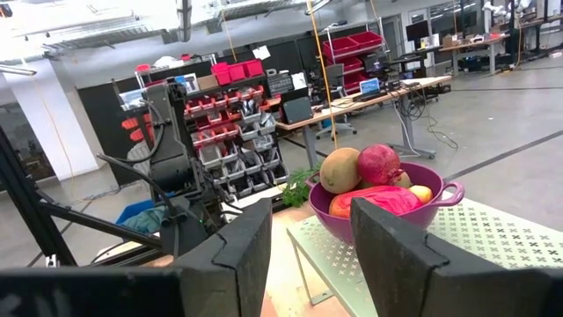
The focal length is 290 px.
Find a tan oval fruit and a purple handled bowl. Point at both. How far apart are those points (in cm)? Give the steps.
Tan oval fruit: pixel (340, 179), depth ≈ 34.8 cm
Purple handled bowl: pixel (425, 177), depth ≈ 34.1 cm
Offset across the image ≈ 10.1 cm
Depth offset = 34.8 - 34.1 = 0.7 cm
Total distance = sqrt(offset across the image^2 + depth offset^2) = sqrt(10.1^2 + 0.7^2) = 10.1 cm
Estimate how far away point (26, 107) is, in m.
4.410
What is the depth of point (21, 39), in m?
4.039
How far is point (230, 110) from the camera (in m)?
2.390
